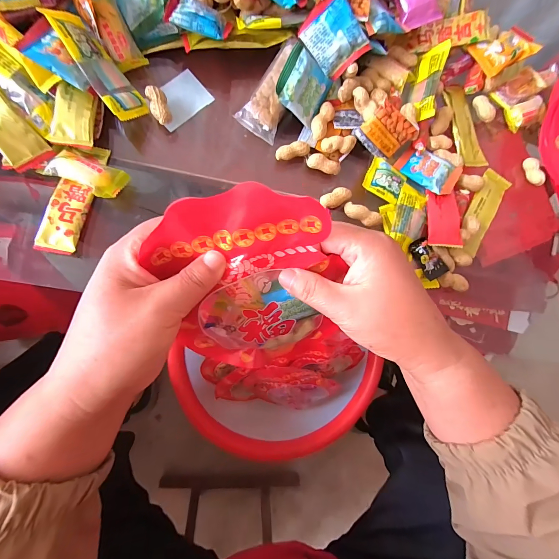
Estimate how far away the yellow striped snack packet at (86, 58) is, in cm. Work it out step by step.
Endpoints: (52, 9), (135, 118)
Real size: about 12.1 cm
Apparent size = sqrt((135 - 52)^2 + (118 - 9)^2) = 137 px
Focal length: about 290 px
Distance = focal length * real size / apparent size = 290 * 12.1 / 137 = 25.6 cm
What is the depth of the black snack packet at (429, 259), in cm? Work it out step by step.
Endpoints: (412, 242), (440, 277)
Real size: about 4.6 cm
Apparent size = sqrt((440 - 412)^2 + (277 - 242)^2) = 45 px
Distance = focal length * real size / apparent size = 290 * 4.6 / 45 = 29.6 cm
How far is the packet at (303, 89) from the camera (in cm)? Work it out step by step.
Endpoints: (297, 40), (309, 127)
Real size: about 8.5 cm
Apparent size = sqrt((309 - 297)^2 + (127 - 40)^2) = 88 px
Distance = focal length * real size / apparent size = 290 * 8.5 / 88 = 28.0 cm
